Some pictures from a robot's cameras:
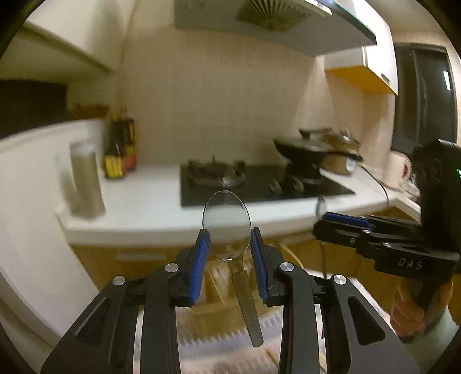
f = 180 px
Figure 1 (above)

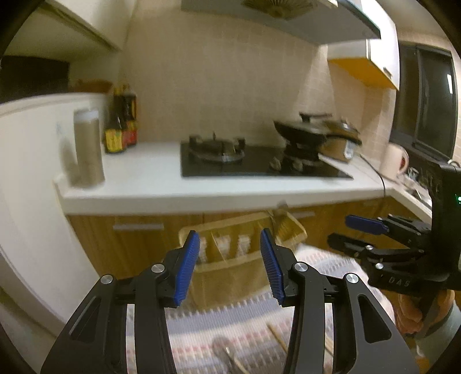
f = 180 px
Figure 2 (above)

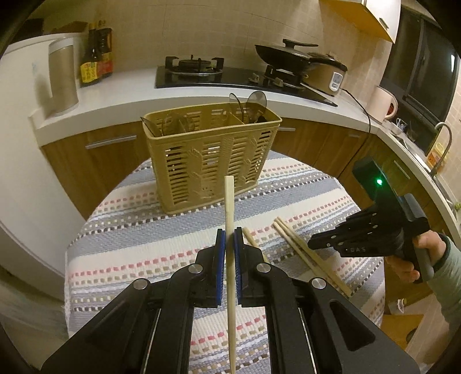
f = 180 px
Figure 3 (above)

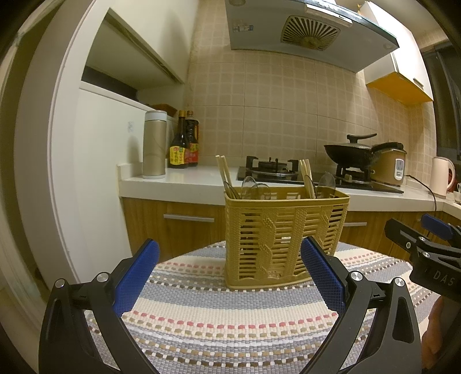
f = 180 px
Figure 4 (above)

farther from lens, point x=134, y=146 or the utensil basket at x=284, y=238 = point x=134, y=146
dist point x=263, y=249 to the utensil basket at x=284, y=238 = 0.031 m
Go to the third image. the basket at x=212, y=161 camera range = 0.224 m
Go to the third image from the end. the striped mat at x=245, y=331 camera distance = 0.228 m
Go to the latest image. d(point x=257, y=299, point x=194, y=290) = 0.097 m
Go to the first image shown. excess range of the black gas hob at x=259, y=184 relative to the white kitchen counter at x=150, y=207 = 0.211 m
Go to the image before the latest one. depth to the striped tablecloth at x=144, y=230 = 0.248 m
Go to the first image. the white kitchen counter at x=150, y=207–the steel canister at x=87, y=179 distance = 0.194 m
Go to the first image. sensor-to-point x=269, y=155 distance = 1.034 m
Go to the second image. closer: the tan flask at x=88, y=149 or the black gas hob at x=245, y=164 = the tan flask
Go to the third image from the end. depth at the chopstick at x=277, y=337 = 0.216 m
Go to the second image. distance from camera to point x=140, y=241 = 0.425 m
